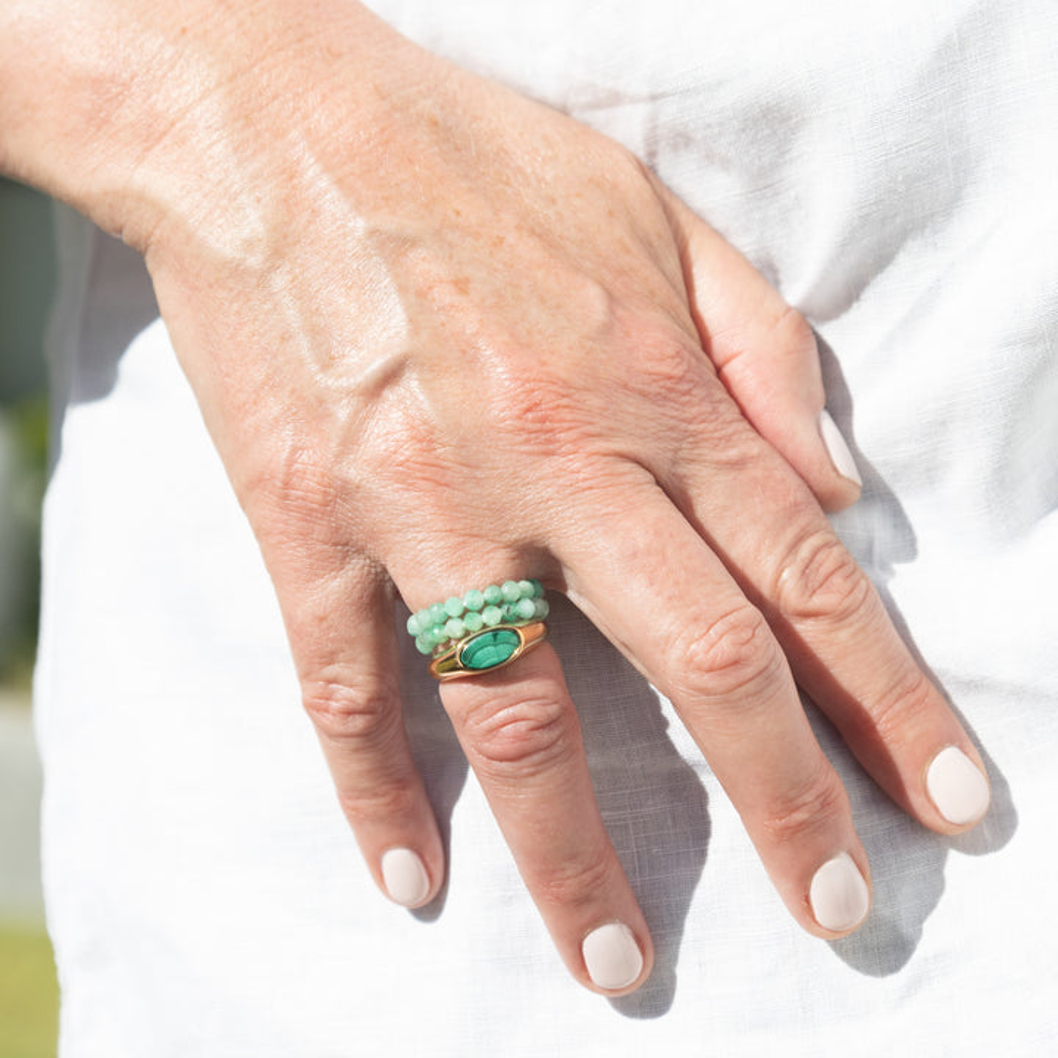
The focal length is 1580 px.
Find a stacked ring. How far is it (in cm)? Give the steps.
Location: (481, 628)
Edges: (418, 648), (548, 606)
Apparent size = sqrt((548 - 418)^2 + (648 - 606)^2) = 137 px
True size: about 2.2 cm
Distance = focal length * true size / apparent size = 1580 * 2.2 / 137 = 25.4 cm
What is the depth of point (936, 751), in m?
0.26
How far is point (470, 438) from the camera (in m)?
0.26
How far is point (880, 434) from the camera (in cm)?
27.6
